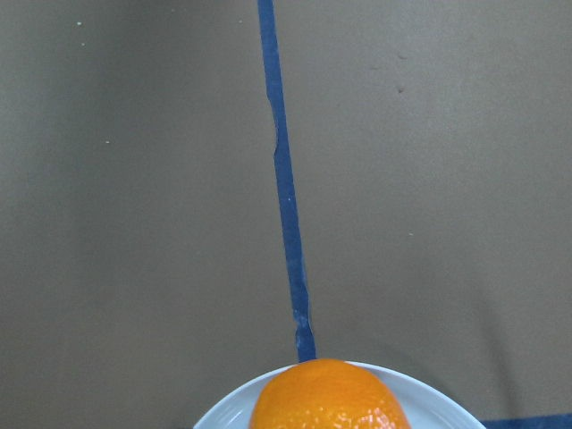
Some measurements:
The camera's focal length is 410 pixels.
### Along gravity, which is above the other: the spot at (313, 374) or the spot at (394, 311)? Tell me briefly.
The spot at (313, 374) is higher.

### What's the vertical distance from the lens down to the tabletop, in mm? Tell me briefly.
The camera is at 239 millimetres.

